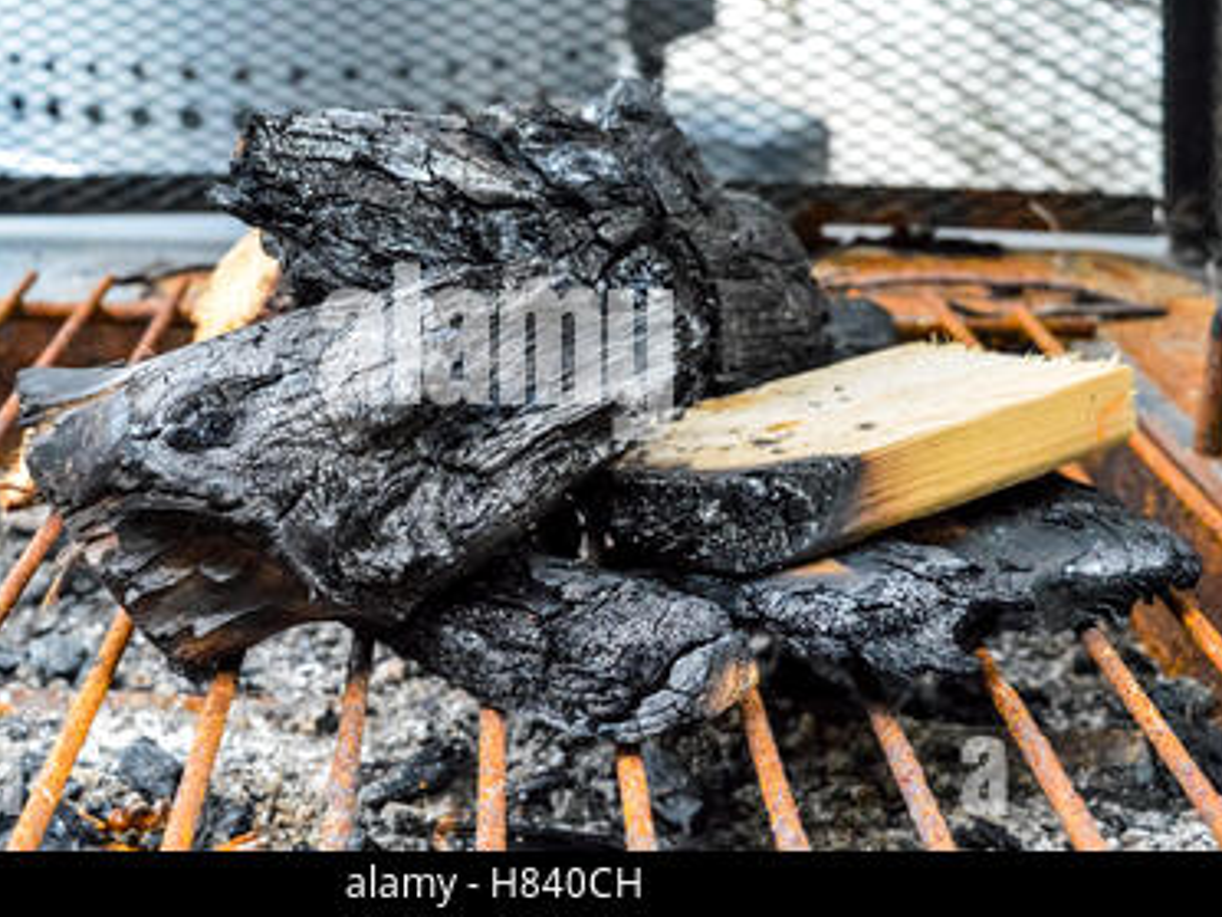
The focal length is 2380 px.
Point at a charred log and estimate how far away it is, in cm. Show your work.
Position in the image: (303, 468)
Endpoints: (54, 501), (665, 382)
Size in the image = sqrt((665 - 54)^2 + (501 - 382)^2) = 622 px
Real size: about 22.7 cm
Depth = focal length * real size / size in the image = 2380 * 22.7 / 622 = 86.9 cm
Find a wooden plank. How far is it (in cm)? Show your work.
Position in the image: (852, 455)
Endpoints: (596, 520), (1128, 382)
Size in the image = sqrt((1128 - 596)^2 + (520 - 382)^2) = 550 px
Real size: about 21.8 cm
Depth = focal length * real size / size in the image = 2380 * 21.8 / 550 = 94.3 cm
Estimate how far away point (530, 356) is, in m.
0.893
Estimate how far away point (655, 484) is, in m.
0.921
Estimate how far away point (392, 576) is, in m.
0.862
